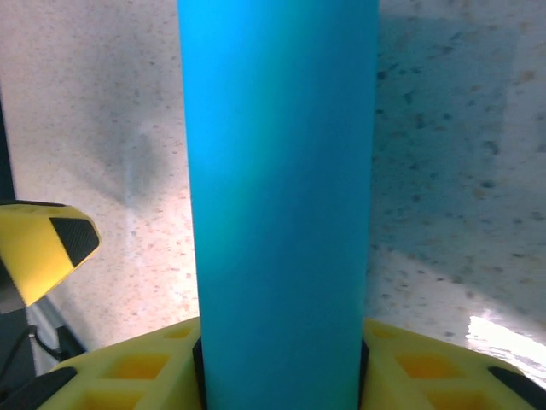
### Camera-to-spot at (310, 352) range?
2.6 in.

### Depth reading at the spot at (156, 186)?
8.8 in.

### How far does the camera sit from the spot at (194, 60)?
2.4 in.

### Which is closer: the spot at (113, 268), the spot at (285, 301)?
The spot at (285, 301).

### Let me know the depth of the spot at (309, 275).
2.5 in.

